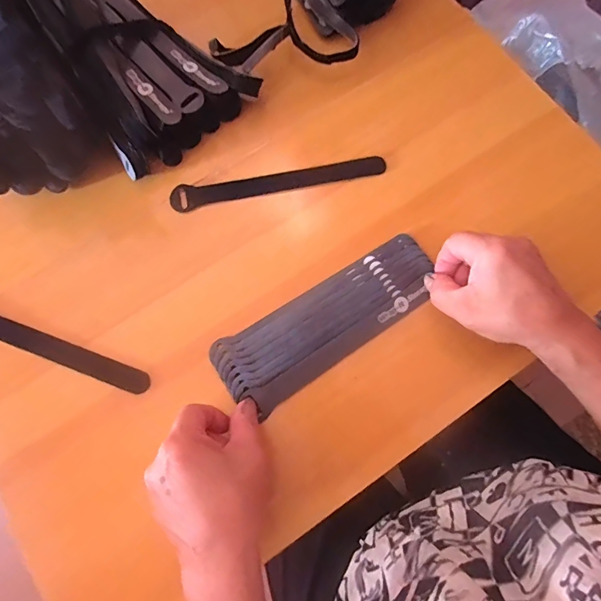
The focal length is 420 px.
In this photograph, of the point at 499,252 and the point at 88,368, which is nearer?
the point at 499,252

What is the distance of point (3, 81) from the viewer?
275 millimetres

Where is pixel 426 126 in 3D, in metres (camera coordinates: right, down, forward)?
(0.123, -0.171, 0.416)

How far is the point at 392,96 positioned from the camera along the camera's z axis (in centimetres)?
42.2

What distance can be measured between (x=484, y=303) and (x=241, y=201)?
224 millimetres

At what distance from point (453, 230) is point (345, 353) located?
15.6 cm

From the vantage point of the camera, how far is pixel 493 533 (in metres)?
0.291

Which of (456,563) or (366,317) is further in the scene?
(366,317)

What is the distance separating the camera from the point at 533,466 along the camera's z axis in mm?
325

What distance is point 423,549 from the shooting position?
1.007 ft

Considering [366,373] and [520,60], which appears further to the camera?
[520,60]

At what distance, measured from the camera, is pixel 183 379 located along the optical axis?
349mm

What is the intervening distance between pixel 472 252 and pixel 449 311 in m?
0.047

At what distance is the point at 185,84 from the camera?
380 mm

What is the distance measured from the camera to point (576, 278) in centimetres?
39.1

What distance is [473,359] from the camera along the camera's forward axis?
364 millimetres

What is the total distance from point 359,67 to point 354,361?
292mm

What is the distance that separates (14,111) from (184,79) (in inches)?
5.85

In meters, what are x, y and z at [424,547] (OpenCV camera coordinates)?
(0.090, 0.179, 0.307)

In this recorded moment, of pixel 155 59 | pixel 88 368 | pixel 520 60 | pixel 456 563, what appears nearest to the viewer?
pixel 456 563

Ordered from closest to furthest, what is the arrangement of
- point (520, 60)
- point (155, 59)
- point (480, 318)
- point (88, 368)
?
point (480, 318)
point (88, 368)
point (155, 59)
point (520, 60)

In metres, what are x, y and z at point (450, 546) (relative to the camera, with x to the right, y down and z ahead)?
(0.104, 0.171, 0.295)

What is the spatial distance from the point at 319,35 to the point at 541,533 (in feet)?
1.524
